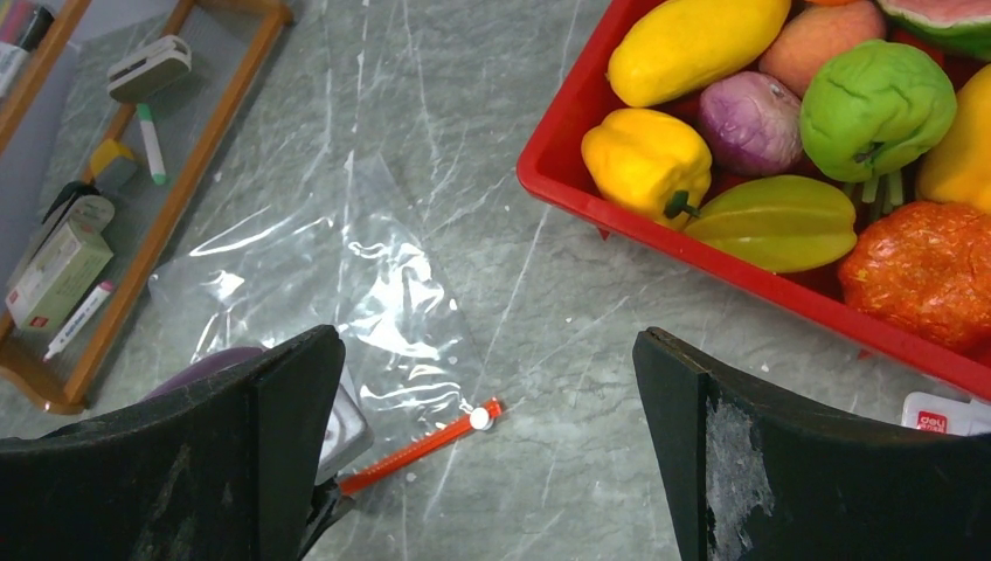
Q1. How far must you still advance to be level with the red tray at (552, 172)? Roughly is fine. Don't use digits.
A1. Eight inches

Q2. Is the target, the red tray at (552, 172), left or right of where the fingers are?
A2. Right

